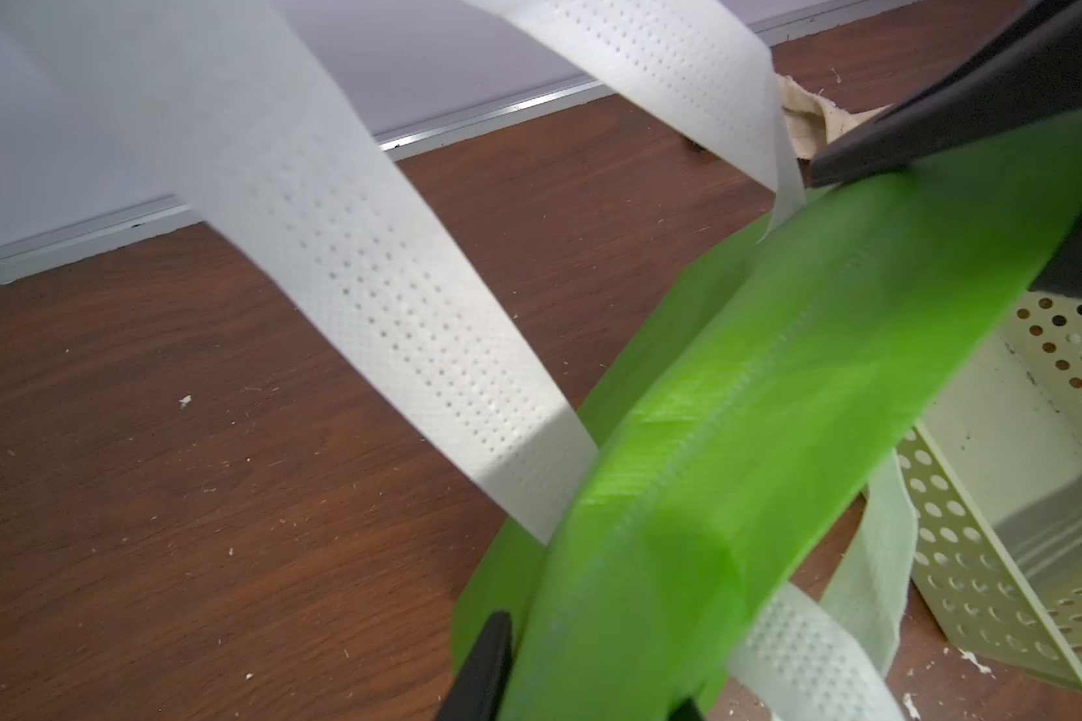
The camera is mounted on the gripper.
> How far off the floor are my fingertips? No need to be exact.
about 0.21 m
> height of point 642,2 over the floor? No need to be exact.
about 0.25 m
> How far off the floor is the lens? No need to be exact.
about 0.31 m
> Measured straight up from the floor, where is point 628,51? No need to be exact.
about 0.24 m
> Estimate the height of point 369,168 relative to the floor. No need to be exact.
about 0.26 m
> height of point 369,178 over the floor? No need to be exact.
about 0.26 m
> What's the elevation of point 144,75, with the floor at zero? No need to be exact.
about 0.27 m
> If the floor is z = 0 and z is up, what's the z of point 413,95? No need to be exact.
about 0.02 m
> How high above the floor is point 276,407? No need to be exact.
about 0.00 m
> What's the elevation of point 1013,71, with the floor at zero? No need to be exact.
about 0.26 m
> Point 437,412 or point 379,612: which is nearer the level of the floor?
point 379,612
